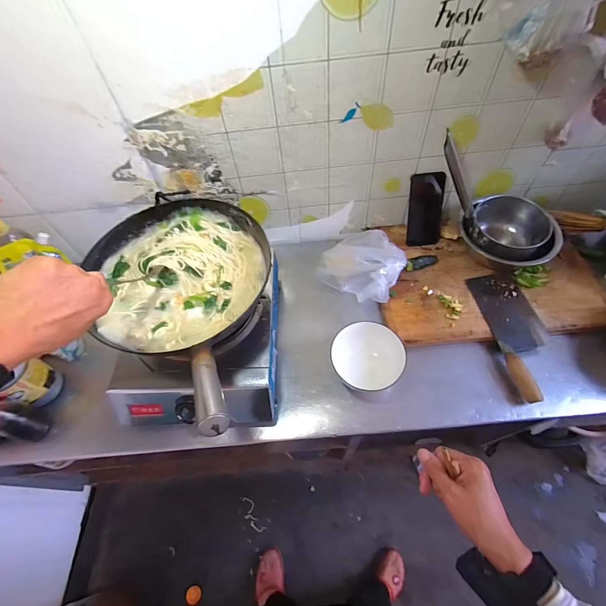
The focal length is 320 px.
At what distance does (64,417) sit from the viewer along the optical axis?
27.04 inches

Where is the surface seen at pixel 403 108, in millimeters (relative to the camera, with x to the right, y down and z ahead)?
(190, -366, 603)

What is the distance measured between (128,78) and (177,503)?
4.172 ft

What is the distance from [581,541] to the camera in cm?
110.7

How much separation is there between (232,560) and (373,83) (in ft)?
4.64

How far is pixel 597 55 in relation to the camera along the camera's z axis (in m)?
0.50

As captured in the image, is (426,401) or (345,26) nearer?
(345,26)

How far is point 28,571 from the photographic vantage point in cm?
91.5

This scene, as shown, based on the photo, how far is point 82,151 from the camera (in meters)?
0.64

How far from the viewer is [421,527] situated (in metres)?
1.09

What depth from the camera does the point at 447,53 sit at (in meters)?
0.53

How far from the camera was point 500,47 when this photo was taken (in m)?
0.53

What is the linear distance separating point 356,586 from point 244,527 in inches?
16.16

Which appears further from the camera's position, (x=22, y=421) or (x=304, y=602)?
(x=304, y=602)

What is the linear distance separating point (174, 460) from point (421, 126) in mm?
1300

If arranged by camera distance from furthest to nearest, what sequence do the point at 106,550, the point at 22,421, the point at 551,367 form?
the point at 106,550 > the point at 551,367 > the point at 22,421

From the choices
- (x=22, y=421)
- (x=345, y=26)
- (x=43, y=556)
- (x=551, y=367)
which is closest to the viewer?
(x=345, y=26)

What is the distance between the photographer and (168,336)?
50.0 centimetres

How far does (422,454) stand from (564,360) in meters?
0.46

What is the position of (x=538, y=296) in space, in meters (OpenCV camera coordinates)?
(0.519, -0.015, 0.703)

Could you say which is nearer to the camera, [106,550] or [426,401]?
[426,401]

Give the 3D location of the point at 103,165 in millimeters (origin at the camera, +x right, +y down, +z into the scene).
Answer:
(-409, -281, 657)

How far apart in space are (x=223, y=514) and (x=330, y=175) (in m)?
1.19
